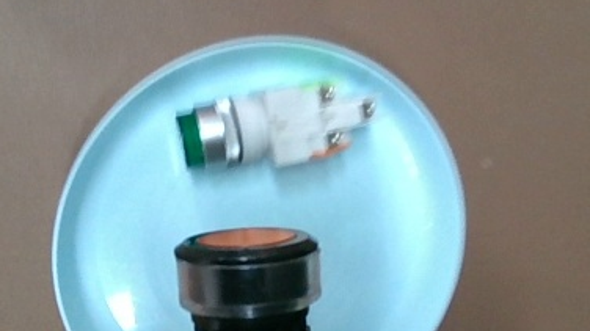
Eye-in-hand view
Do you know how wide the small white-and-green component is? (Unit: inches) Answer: 1.2 inches
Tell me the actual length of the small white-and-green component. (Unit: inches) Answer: 3.1 inches
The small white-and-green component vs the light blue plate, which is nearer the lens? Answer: The small white-and-green component
